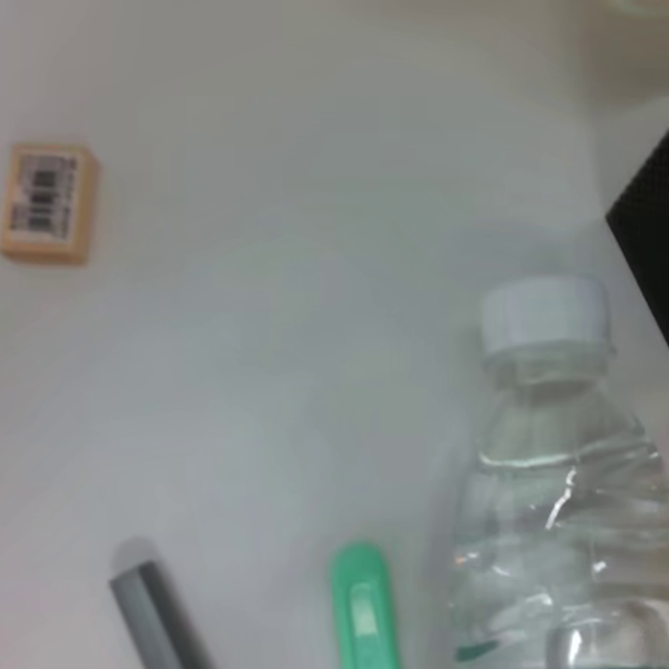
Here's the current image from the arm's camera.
Compared to the eraser near column 49, row 201, is the bottle near column 576, row 500 more to the left or to the right in this photo?
Answer:
right
is the bottle near column 576, row 500 down or up from the eraser near column 49, row 201 in the frame
Answer:
down
